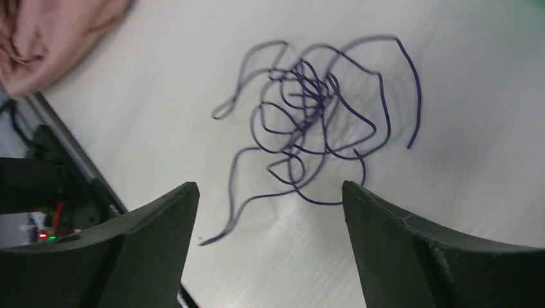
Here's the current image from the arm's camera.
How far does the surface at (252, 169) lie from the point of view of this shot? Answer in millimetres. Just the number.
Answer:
219
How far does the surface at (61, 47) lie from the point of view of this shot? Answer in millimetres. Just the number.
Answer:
321
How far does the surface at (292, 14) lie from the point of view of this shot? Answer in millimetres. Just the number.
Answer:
214
